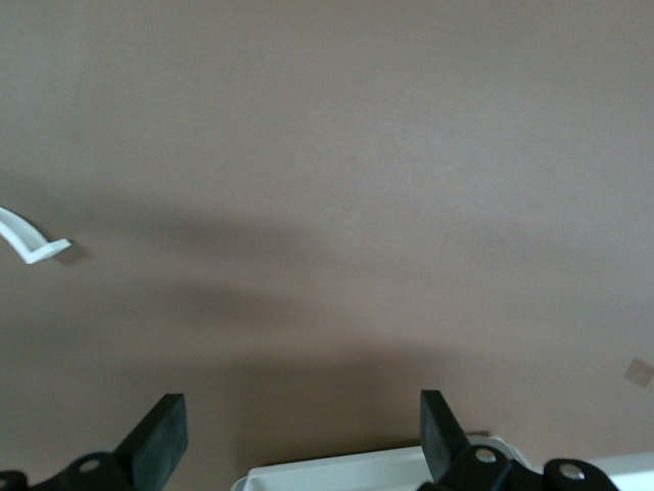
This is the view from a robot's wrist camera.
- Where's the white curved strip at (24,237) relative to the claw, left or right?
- Relative to the end effector, the white curved strip at (24,237) falls on the left.
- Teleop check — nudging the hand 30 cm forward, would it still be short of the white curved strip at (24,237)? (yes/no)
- no
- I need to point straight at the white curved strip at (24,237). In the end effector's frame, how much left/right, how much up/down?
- The in-plane displacement from the gripper axis to the white curved strip at (24,237) amounts to 24.8 cm to the left and 5.8 cm up.
